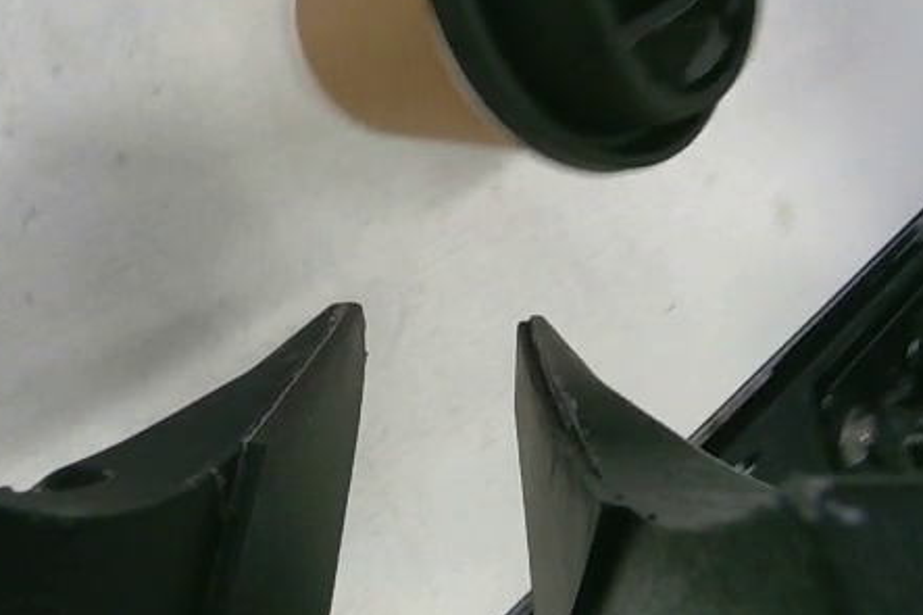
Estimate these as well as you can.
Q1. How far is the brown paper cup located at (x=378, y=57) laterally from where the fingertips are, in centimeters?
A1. left 1.6

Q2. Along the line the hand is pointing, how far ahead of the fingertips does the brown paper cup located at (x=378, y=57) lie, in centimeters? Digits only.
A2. 7.2

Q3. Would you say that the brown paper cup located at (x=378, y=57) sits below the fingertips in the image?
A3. no

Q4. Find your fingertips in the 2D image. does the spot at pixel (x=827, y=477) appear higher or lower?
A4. lower

